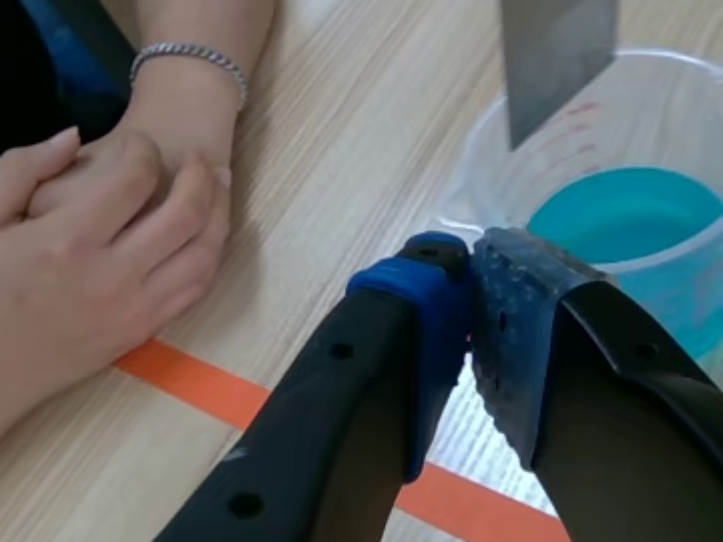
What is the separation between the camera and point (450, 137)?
393 mm

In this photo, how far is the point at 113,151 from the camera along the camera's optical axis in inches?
14.66

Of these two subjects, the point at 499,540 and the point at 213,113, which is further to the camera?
the point at 213,113

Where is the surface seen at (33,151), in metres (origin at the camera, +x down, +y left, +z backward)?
(-0.055, 0.150, -0.367)

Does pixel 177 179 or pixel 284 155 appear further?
pixel 284 155

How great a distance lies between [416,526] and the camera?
285 mm

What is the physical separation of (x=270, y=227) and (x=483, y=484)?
0.18m

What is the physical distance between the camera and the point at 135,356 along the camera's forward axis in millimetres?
388

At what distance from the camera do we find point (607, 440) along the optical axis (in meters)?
0.09

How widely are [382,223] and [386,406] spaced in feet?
0.94

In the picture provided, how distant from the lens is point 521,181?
0.29 metres

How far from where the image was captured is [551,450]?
10.3 cm

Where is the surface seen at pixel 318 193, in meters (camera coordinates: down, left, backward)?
(-0.040, 0.022, -0.406)

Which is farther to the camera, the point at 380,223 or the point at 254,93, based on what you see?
the point at 254,93

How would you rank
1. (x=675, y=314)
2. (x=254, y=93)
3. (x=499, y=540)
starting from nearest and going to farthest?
(x=675, y=314) → (x=499, y=540) → (x=254, y=93)

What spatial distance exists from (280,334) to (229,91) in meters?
0.15

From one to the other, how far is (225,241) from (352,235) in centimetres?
7.2

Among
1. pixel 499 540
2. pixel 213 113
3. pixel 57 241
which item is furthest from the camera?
pixel 213 113

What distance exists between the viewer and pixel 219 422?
0.35m

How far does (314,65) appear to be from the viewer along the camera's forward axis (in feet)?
1.55

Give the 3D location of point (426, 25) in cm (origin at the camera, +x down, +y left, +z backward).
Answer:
(-14.5, -3.8, -45.6)
